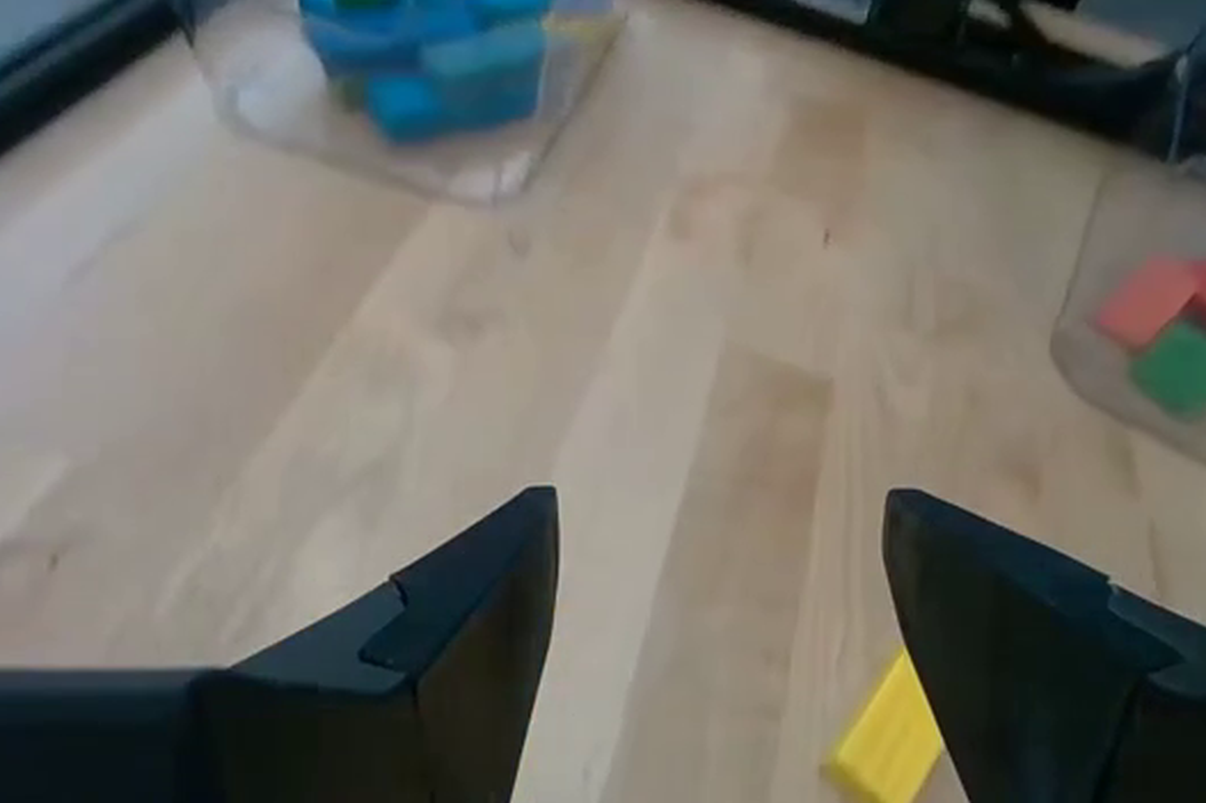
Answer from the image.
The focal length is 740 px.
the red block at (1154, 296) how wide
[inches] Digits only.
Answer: 1.1
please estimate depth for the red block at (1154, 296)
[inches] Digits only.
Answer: 14.2
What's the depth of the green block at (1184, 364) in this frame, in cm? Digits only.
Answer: 34.6
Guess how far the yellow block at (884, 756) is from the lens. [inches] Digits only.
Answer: 8.4
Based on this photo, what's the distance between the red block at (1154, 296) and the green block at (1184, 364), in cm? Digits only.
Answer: 3.8
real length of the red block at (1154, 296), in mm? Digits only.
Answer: 48
